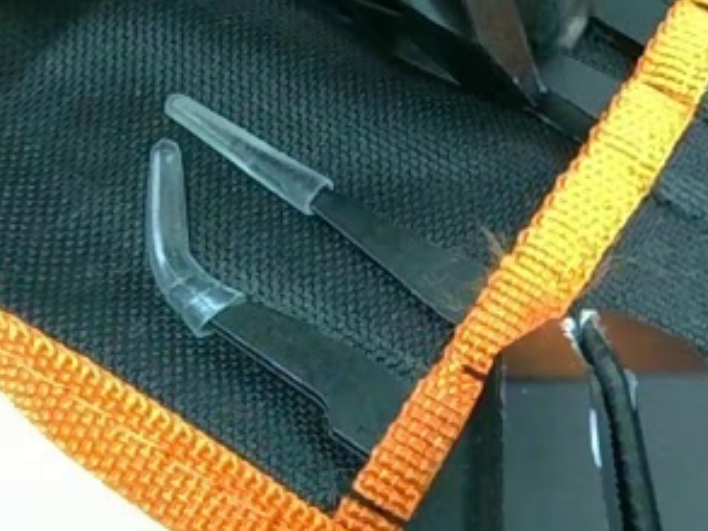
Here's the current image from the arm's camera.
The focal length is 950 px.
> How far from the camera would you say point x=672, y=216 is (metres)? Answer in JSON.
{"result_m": 0.105}
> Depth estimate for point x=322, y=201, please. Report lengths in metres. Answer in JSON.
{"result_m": 0.109}
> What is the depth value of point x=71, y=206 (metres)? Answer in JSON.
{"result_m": 0.109}
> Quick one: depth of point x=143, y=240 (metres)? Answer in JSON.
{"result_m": 0.106}
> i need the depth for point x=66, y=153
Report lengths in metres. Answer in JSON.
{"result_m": 0.112}
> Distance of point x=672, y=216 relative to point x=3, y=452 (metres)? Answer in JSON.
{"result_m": 0.078}
